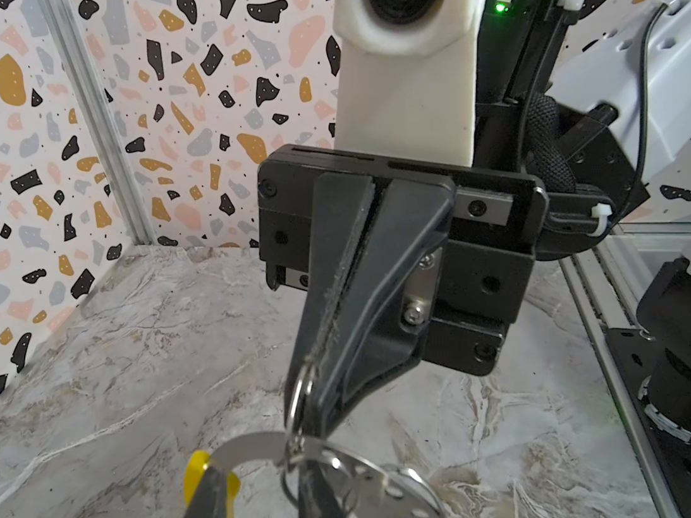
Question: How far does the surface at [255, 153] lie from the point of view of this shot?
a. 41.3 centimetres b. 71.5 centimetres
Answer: b

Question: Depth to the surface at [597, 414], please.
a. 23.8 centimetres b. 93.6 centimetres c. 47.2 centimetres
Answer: c

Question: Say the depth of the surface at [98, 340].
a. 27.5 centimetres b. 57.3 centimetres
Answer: b

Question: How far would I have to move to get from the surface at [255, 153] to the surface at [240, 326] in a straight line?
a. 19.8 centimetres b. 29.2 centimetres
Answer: b

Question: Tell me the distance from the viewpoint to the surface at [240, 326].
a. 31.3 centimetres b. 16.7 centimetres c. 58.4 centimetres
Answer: c

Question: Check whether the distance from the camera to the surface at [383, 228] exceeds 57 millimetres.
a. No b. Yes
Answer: b

